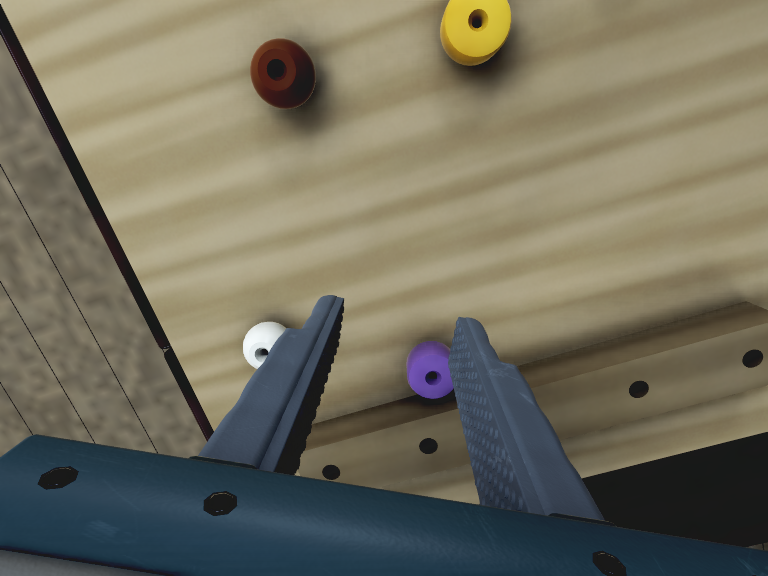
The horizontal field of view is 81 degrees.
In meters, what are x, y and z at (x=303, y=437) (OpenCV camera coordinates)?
(-0.023, 0.042, 0.127)

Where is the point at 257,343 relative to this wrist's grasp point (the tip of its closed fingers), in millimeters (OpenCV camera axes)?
(-82, 13, 62)

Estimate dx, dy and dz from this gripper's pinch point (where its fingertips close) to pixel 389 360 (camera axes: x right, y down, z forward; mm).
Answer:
(-2, 28, 91)

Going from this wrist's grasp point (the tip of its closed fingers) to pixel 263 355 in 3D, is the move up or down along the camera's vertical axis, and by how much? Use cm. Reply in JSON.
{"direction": "down", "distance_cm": 2.2}

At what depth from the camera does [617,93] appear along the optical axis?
250 mm

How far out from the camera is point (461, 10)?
22.1 cm

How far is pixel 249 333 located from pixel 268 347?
16mm

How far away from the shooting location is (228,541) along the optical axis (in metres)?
0.061

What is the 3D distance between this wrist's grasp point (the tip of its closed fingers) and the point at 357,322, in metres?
0.087

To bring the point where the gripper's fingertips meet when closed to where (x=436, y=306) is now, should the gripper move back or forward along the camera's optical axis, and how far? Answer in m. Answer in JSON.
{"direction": "forward", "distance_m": 0.080}

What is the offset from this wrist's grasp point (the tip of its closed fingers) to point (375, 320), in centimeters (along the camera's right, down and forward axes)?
(-1.2, 0.1, 8.4)

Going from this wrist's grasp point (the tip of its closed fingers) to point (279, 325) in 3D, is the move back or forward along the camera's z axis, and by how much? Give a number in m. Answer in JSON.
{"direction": "forward", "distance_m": 0.074}

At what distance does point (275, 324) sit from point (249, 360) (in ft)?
0.087

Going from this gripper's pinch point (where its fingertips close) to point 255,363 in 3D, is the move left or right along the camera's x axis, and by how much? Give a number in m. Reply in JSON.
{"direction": "left", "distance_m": 0.084}

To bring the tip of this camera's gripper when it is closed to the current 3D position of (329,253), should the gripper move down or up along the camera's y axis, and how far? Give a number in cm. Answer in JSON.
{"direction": "up", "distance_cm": 4.1}

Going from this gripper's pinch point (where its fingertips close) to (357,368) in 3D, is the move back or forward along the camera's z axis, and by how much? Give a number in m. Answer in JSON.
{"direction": "forward", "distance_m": 0.094}

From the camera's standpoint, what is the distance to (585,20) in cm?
24.0

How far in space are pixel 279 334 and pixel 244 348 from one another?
2.3 centimetres

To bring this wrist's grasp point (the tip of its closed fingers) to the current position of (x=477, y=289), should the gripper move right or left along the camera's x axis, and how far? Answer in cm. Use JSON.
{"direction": "right", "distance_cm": 5.3}

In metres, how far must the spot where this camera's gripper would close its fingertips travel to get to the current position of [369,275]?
0.082
